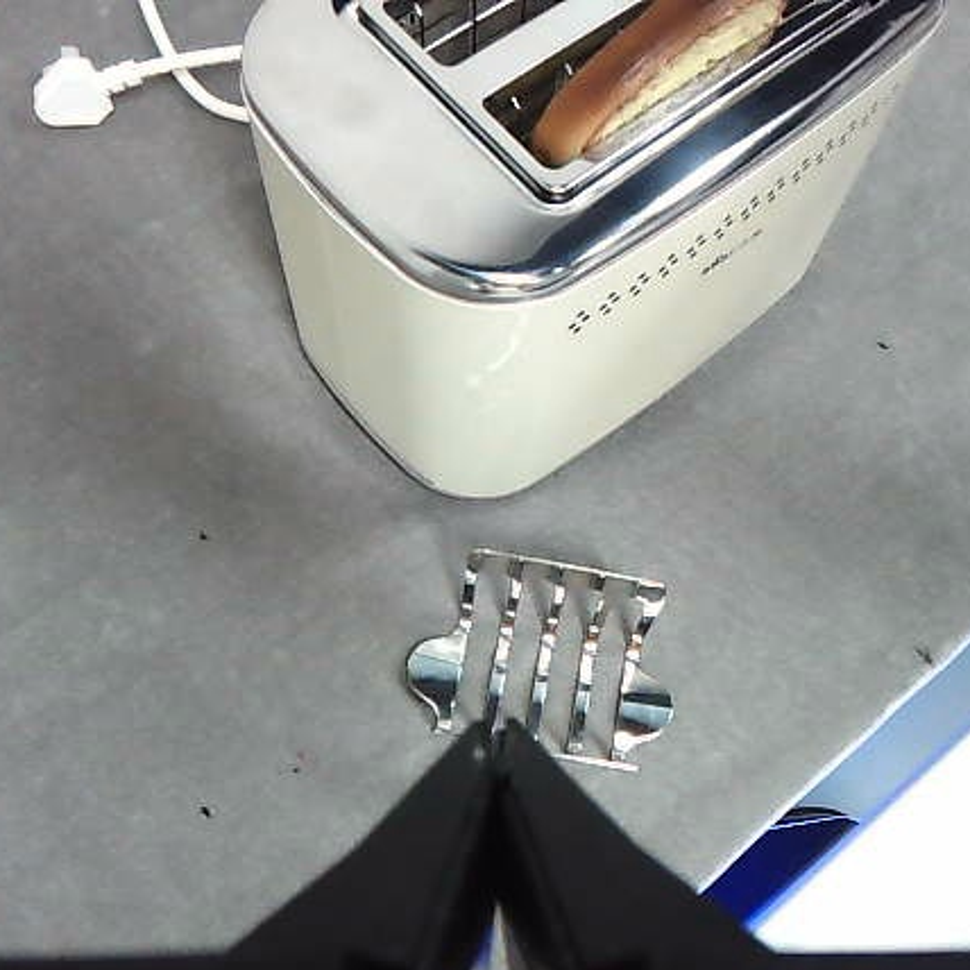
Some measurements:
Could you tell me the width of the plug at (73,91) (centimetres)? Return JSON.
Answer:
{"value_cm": 3.7}
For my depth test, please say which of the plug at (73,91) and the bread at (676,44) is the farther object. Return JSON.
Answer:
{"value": "plug"}
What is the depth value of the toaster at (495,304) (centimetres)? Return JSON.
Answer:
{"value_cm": 32.1}
